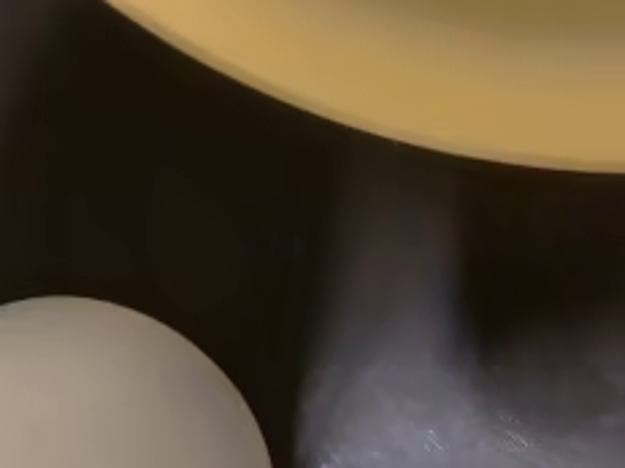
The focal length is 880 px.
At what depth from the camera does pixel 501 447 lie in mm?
121

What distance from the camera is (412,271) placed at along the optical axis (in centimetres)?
11.8

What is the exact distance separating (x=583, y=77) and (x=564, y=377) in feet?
0.13

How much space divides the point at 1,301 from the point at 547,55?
8.2cm

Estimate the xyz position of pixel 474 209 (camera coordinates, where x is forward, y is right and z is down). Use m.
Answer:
(0.115, 0.020, -0.003)

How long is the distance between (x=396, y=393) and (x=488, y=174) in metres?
0.03

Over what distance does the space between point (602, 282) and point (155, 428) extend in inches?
2.38

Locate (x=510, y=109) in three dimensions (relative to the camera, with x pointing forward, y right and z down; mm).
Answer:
(96, 20, -13)

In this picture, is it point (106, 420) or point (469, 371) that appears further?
point (469, 371)

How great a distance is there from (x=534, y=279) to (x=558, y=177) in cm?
1.3

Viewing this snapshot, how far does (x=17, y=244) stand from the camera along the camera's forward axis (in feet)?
0.41

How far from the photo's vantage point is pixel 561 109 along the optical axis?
0.10 metres

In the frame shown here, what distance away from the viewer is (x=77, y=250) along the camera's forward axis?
12.4 centimetres

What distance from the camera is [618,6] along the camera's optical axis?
0.10 metres

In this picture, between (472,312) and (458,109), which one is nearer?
(458,109)

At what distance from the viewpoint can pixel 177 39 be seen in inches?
3.69

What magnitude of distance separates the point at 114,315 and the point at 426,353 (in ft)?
0.14

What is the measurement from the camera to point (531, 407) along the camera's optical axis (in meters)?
0.12

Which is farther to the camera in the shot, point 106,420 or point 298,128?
point 298,128

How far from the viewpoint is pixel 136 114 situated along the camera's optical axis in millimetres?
118

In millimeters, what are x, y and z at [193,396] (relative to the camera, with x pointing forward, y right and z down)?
(105, -15, 20)
